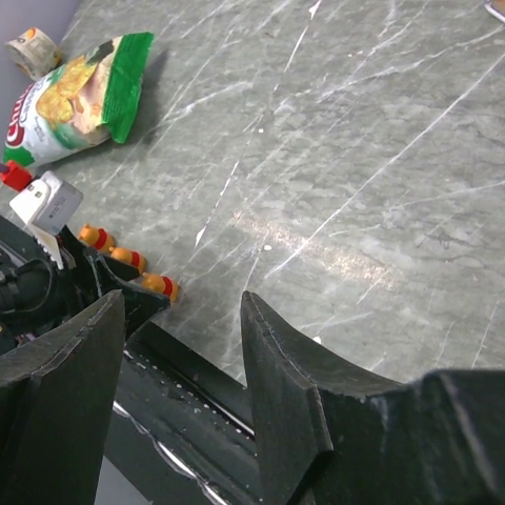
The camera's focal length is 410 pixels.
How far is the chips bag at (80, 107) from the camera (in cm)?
58.0
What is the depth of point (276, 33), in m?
0.506
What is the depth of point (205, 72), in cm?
55.1
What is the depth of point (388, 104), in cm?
40.5
